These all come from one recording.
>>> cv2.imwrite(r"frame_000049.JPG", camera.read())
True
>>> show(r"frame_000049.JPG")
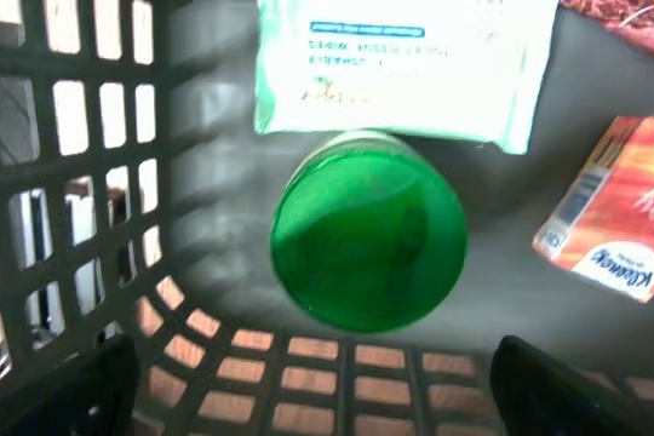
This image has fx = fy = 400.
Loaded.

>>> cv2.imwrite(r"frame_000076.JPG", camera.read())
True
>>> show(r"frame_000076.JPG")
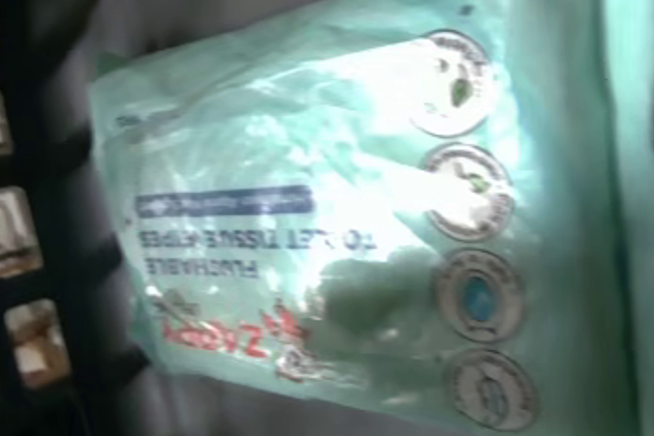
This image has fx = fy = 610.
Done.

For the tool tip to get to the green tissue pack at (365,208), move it 0 millimeters to the right, 30 millimeters up and 16 millimeters forward.
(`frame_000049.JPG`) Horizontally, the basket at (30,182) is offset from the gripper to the left.
